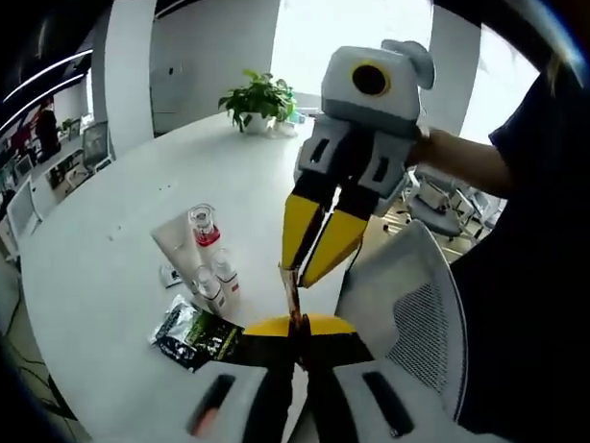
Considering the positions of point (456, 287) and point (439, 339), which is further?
point (456, 287)

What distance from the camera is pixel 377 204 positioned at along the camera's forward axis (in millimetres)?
123

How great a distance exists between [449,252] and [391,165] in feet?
6.677

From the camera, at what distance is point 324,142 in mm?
144

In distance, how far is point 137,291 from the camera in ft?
1.000

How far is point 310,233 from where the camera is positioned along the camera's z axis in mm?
125

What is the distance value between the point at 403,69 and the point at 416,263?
0.858 ft

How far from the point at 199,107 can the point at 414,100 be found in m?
3.250

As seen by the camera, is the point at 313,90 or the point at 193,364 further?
the point at 313,90

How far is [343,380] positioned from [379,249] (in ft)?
1.102

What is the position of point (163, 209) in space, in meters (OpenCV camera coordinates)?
(-0.379, -0.036, 0.498)

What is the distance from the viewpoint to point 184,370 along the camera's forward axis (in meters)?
0.222

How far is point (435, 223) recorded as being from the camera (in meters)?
1.162

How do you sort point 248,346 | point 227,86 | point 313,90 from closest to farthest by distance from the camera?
point 248,346 → point 313,90 → point 227,86

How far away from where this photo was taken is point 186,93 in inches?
92.04

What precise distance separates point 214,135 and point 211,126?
0.202 m

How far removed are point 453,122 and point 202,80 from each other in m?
3.341

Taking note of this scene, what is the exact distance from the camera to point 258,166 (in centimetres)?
72.3

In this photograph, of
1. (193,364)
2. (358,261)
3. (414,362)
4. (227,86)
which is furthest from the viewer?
(227,86)

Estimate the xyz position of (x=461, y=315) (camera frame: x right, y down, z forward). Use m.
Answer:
(0.191, 0.109, 0.154)

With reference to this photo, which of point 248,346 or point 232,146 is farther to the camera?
point 232,146

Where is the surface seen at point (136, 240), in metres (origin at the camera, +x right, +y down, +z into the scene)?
(-0.401, 0.048, 0.398)

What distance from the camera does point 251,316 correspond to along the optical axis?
0.320 meters
